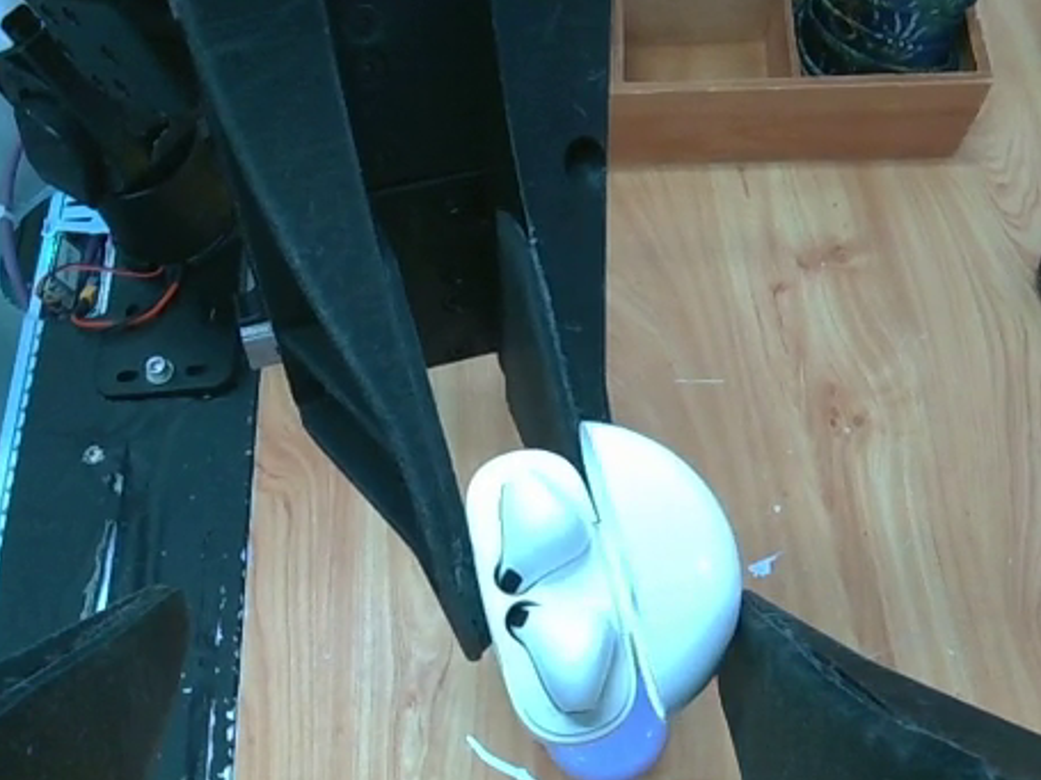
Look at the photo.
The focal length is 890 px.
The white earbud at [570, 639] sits 128 mm from the camera.
